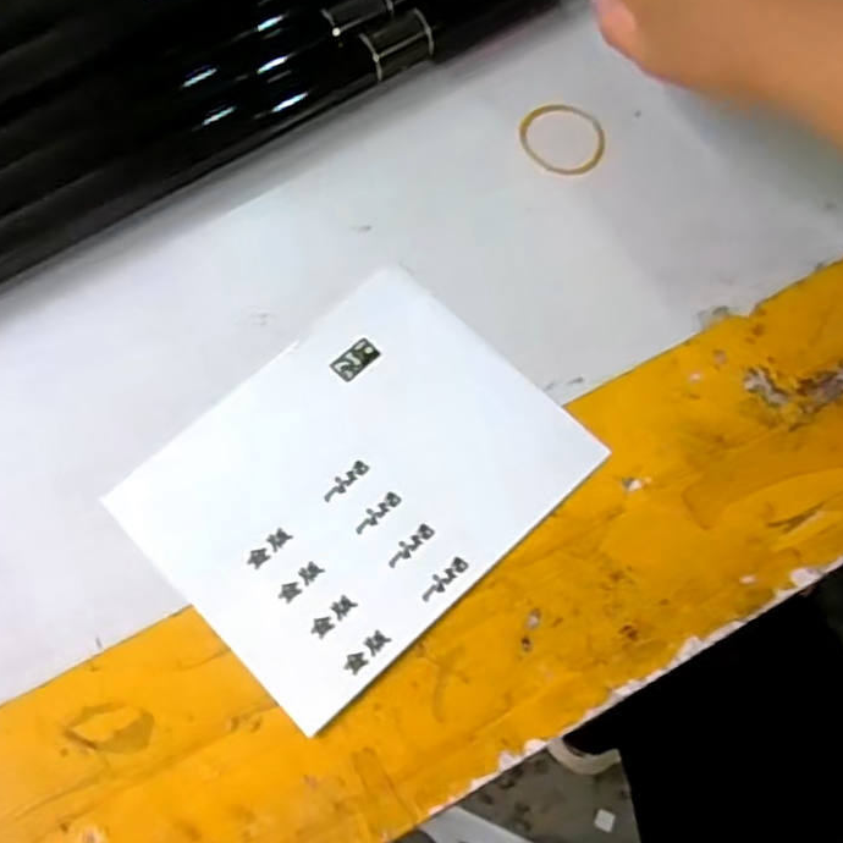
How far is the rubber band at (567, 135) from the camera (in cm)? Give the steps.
Edges: (518, 139), (606, 139)
True size: about 4.1 cm
Apparent size = 606 - 518 = 88 px
Focal length: about 800 px
Distance = focal length * true size / apparent size = 800 * 4.1 / 88 = 37.3 cm
